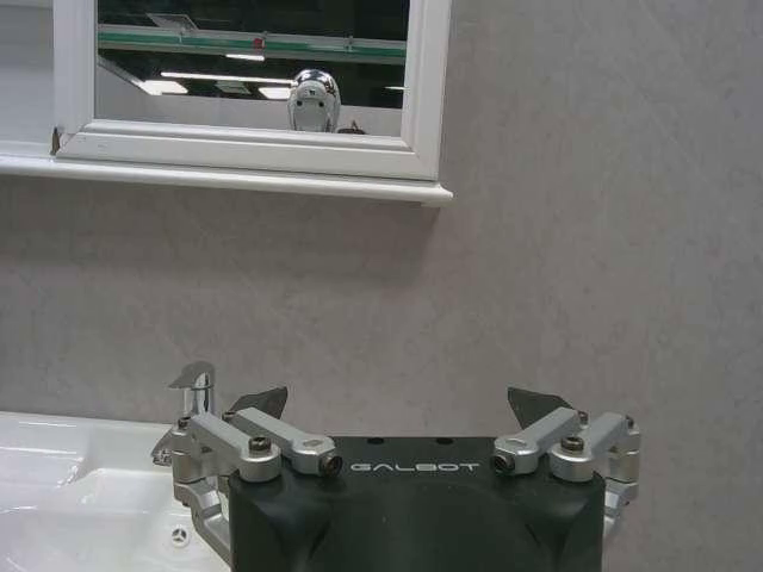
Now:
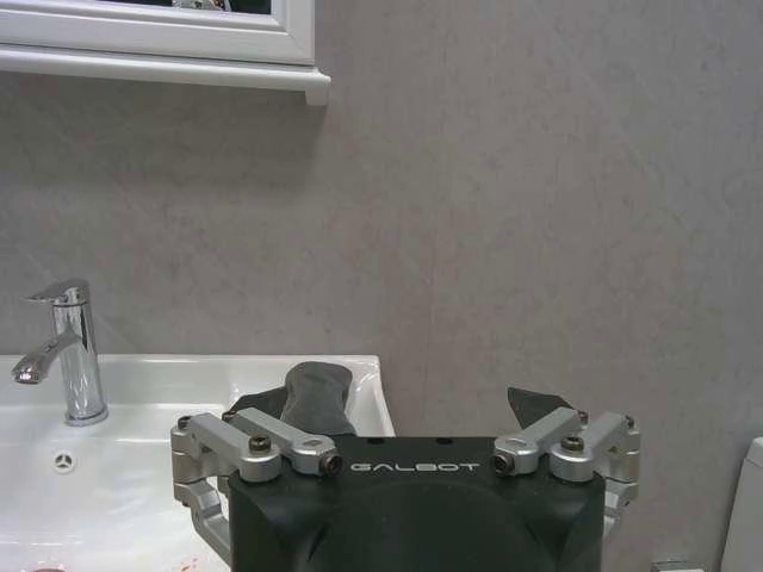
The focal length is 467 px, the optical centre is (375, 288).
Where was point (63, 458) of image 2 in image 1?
[179, 532]
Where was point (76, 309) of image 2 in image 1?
[203, 391]
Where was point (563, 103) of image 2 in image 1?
[681, 206]
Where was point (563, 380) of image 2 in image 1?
[675, 494]
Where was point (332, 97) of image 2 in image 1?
[445, 199]
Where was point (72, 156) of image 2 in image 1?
[208, 249]
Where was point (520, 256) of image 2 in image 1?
[630, 359]
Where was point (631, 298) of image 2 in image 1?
[758, 411]
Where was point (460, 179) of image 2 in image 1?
[569, 280]
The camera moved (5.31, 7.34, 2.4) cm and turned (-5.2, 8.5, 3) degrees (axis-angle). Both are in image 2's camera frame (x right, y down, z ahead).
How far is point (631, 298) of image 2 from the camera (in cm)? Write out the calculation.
In image 1: (758, 411)
Lens distortion: small
With the camera's turn undone = (758, 411) rotated by (5.2, -8.5, -3) degrees = (653, 341)
Parallax in y = 341 − 298 = 43 px
Pixels from centre = 341 − 288 = 53 px
Depth = (focal length × move down − pixels from centre × move ahead) ÷ parallax = (467 × 7.34 − 53 × 2.4) ÷ 43 = (3427.78 − 127.2) ÷ 43 = 3300.58 ÷ 43 = 76.8 cm
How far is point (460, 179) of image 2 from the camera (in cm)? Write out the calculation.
In image 1: (569, 280)
Lens distortion: small
With the camera's turn undone = (569, 280) rotated by (5.2, -8.5, -3) degrees = (491, 231)
Parallax in y = 231 − 179 = 52 px
Pixels from centre = 231 − 288 = -57 px
Depth = (focal length × move down − pixels from centre × move ahead) ÷ parallax = (467 × 7.34 − (-57) × 2.4) ÷ 52 = (3427.78 − (-136.8)) ÷ 52 = 3564.58 ÷ 52 = 68.5 cm
